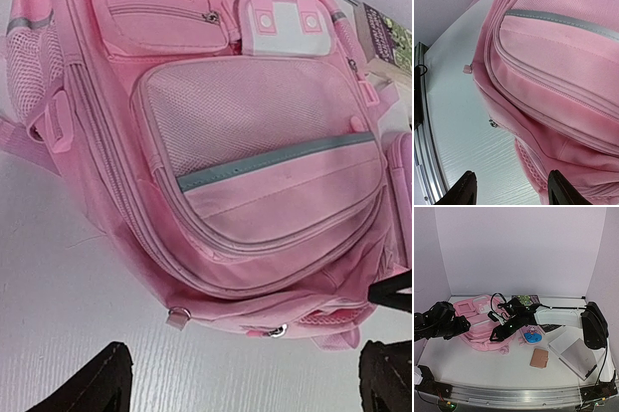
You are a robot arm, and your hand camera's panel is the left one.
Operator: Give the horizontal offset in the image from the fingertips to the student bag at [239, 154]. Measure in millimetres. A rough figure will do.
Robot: Left 9 mm
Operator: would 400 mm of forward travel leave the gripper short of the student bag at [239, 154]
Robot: Nope
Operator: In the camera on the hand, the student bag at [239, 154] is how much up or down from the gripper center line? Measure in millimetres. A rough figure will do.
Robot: Up 6 mm
